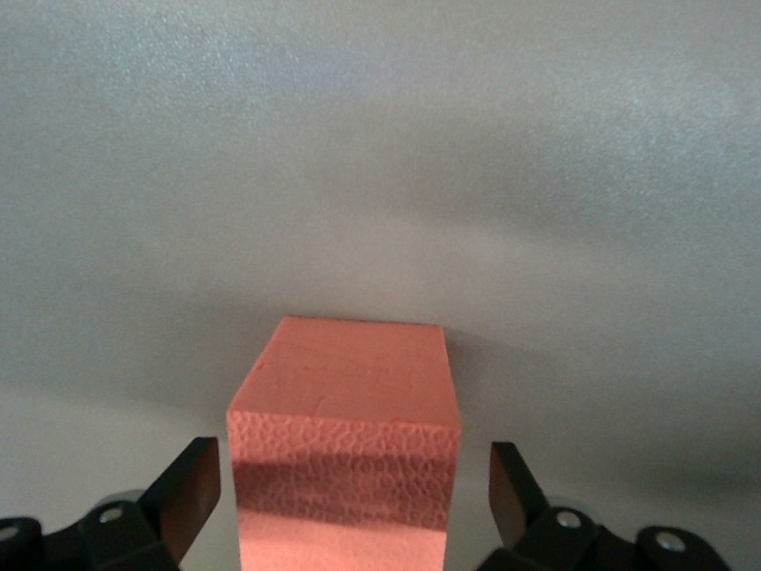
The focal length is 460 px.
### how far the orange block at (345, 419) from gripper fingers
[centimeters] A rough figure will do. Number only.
6

